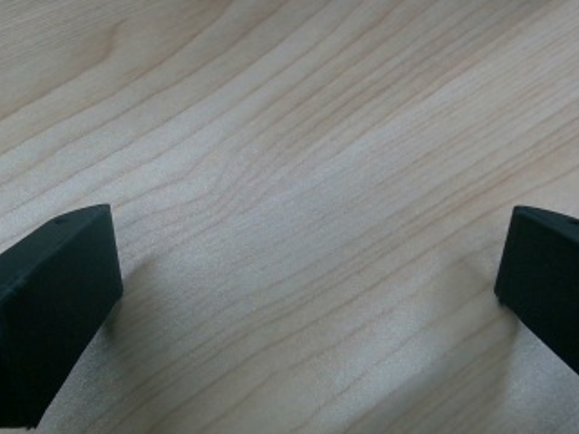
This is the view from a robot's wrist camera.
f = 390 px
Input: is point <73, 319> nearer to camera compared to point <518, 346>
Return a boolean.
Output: True
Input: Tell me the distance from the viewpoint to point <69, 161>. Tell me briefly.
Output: That's 14.4cm.
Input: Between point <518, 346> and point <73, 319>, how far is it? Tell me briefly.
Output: Around 12.7cm, point to point.
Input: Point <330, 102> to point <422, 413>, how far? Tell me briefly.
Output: 11.5cm or so.
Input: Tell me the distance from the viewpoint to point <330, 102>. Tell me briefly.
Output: Somewhere near 16.0cm.
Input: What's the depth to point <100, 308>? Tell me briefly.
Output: Close to 8.7cm.
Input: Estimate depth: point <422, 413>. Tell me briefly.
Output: Somewhere near 11.6cm.
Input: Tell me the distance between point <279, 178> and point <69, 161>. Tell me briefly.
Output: Straight line: 7.9cm.
